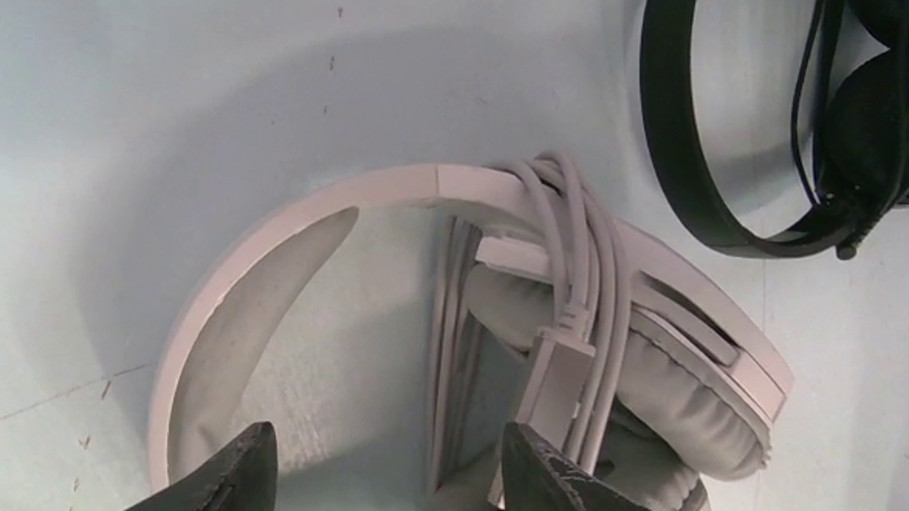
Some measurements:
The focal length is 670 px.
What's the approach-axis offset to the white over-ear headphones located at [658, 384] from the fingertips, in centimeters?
Approx. 3.0 cm.
